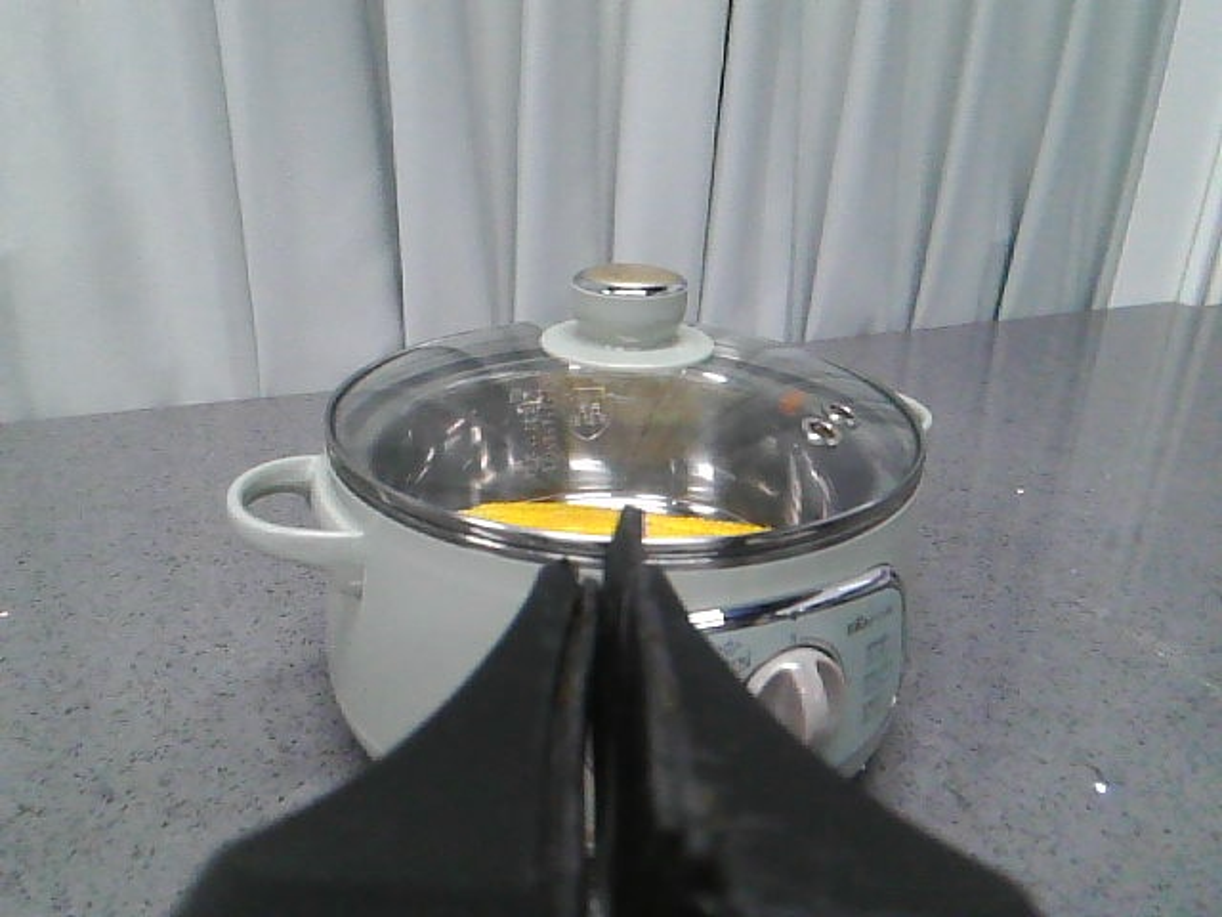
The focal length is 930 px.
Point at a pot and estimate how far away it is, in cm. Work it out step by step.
Location: (478, 612)
Opposite edges: (227, 500), (895, 527)
Apparent size = √((895 - 227)² + (527 - 500)²) = 669 px
Actual size ≈ 23.4 cm
Depth = focal length · actual size / apparent size = 930 · 23.4 / 669 = 32.5 cm
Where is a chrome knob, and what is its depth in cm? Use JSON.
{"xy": [627, 289], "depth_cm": 35.8}
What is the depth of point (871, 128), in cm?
87.9
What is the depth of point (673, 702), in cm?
8.4
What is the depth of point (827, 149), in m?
0.870
